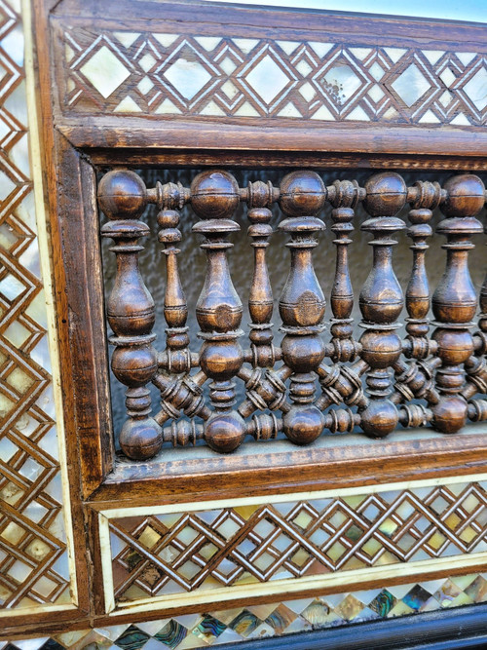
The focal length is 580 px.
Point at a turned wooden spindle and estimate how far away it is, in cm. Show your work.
Position in the image: (130, 310)
Edge pixels: (122, 170), (141, 458)
Apparent span = sqrt((141 - 122)^2 + (458 - 170)^2) = 289 px
Actual span: about 9.1 cm
Depth = focal length * actual span / apparent span = 580 * 9.1 / 289 = 18.3 cm
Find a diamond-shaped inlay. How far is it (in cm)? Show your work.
Position in the image: (105, 71)
Edge pixels: (96, 52), (113, 91)
Apparent span = sqrt((113 - 96)^2 + (91 - 52)^2) = 43 px
Actual span: about 1.2 cm
Depth = focal length * actual span / apparent span = 580 * 1.2 / 43 = 16.2 cm
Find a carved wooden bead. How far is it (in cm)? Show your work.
Position in the image: (122, 195)
Edge pixels: (109, 172), (135, 218)
Apparent span = sqrt((135 - 109)^2 + (218 - 172)^2) = 53 px
Actual span: about 1.6 cm
Depth = focal length * actual span / apparent span = 580 * 1.6 / 53 = 17.5 cm
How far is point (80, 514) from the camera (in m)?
0.19
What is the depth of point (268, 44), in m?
0.18
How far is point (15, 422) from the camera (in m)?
0.18
